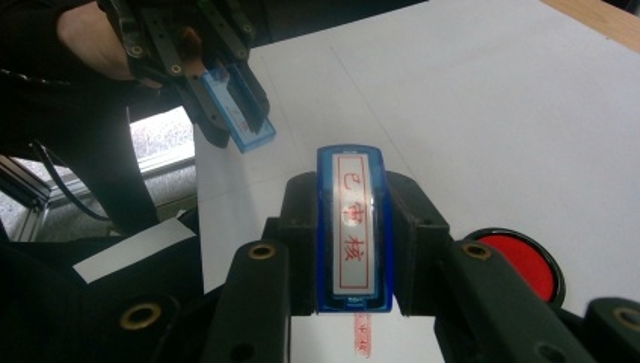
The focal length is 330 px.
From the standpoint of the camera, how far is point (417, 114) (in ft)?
1.147

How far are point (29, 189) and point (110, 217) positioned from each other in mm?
1232

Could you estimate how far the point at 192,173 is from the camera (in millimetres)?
1361

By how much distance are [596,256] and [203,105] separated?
0.285 meters

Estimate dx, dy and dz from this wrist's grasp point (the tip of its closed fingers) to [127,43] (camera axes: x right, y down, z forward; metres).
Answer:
(-0.117, -0.084, 0.072)

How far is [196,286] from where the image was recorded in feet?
0.910

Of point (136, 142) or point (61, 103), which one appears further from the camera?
point (136, 142)

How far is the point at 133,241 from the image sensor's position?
340 millimetres

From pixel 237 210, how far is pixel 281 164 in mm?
65

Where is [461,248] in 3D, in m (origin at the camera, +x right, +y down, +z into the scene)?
(0.031, 0.015, 0.071)

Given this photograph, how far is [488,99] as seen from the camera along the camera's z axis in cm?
34.8

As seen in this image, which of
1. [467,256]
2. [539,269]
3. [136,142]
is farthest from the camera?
[136,142]

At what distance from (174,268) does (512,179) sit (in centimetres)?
31.3

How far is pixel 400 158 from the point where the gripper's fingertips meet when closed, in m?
0.216

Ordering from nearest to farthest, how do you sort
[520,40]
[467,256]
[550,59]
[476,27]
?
[467,256] → [550,59] → [520,40] → [476,27]

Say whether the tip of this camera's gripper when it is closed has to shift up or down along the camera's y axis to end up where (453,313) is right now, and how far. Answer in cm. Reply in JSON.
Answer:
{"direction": "down", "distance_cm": 2.1}

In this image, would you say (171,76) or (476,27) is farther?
(476,27)

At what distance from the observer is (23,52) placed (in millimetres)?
255

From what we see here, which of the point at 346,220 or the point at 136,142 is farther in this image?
the point at 136,142

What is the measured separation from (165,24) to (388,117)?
0.227 meters

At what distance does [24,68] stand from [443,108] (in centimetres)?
37.8

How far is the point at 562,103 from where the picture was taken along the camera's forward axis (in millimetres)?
330

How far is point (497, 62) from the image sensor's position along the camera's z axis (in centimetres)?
38.3

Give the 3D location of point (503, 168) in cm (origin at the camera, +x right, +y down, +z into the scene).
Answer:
(16.4, -1.1, 29.2)

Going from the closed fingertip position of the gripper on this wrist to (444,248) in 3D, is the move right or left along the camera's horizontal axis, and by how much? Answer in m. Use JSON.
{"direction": "right", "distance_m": 0.019}

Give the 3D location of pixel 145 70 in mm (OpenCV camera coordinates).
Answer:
(-102, -65, 191)

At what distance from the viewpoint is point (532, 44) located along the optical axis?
0.395 m
